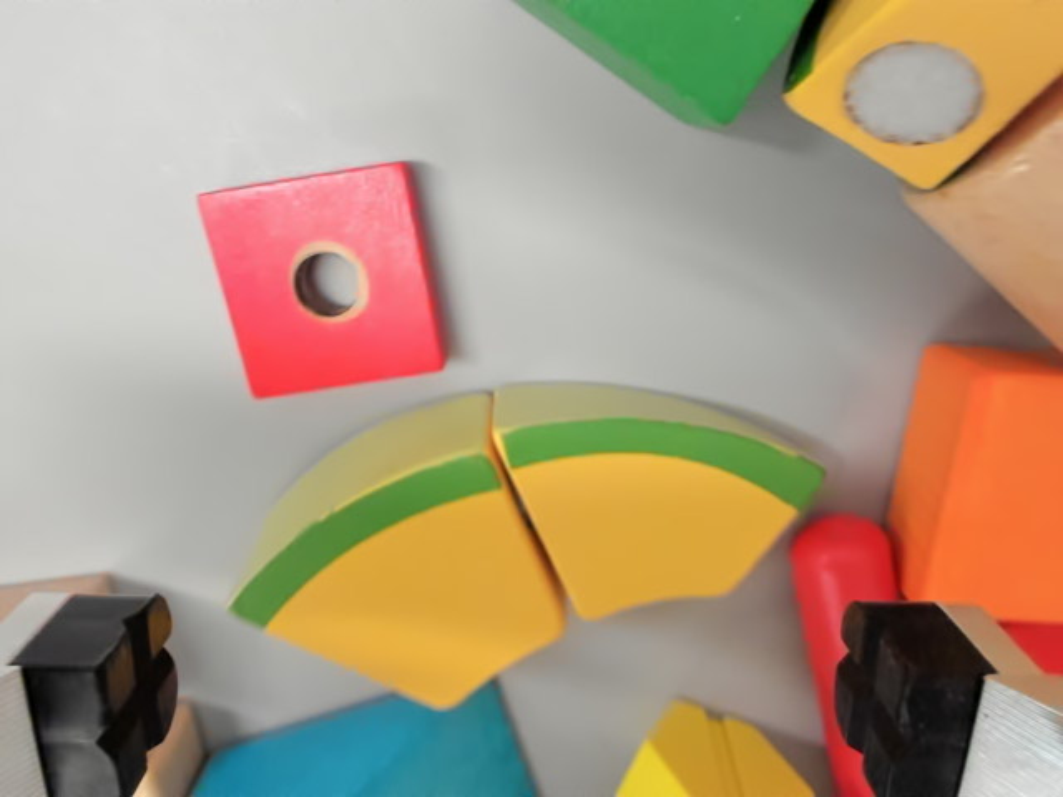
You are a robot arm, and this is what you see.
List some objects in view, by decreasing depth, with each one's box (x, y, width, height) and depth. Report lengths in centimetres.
natural wood block: [0, 575, 111, 44], 15.8 cm
blue block: [194, 684, 341, 113], 15.8 cm
red cylinder: [791, 515, 109, 282], 15.4 cm
yellow block: [512, 453, 285, 166], 14.7 cm
yellow block with hole: [495, 384, 329, 235], 14.5 cm
yellow block: [244, 394, 248, 190], 14.5 cm
orange block: [889, 345, 174, 278], 14.4 cm
yellow block: [267, 491, 298, 218], 14.4 cm
yellow block with hole: [231, 395, 334, 312], 13.9 cm
red square block: [199, 163, 246, 234], 13.8 cm
yellow block: [905, 80, 158, 269], 11.8 cm
green block: [517, 0, 297, 126], 11.2 cm
yellow block with hole: [786, 0, 277, 188], 11.0 cm
yellow block: [786, 0, 277, 188], 10.1 cm

